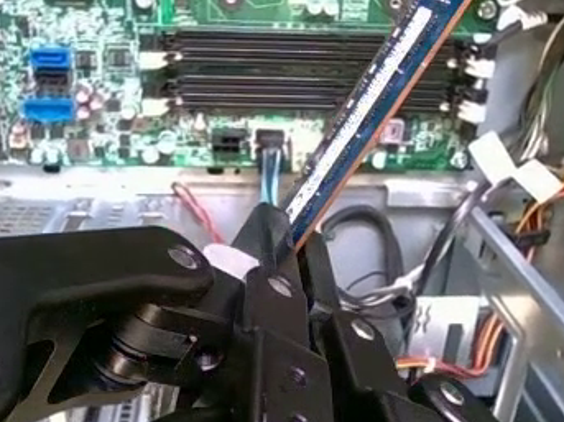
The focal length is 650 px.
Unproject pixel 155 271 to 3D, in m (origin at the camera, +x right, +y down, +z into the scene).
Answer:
(-0.020, 0.010, 0.101)

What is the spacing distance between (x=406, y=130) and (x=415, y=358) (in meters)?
0.12

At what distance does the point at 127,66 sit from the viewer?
0.31 metres

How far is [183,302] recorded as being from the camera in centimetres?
10.7

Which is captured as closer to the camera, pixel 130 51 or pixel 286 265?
pixel 286 265

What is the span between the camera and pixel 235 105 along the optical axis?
0.32 metres

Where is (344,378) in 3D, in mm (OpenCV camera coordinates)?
(11, 29, 109)

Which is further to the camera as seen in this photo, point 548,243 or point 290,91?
point 548,243

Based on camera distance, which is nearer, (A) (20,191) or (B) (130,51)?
(B) (130,51)

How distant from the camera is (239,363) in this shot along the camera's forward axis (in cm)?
9.5

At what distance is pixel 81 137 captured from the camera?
0.32m

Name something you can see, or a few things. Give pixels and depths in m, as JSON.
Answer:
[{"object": "ram", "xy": [385, 82], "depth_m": 0.142}]

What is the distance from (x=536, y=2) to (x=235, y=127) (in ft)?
0.49

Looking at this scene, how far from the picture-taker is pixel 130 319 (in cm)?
10.0

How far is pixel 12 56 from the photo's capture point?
0.30 m

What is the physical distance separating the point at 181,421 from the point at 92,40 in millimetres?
258

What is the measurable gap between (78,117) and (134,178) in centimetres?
4.2

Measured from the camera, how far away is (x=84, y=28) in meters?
0.30
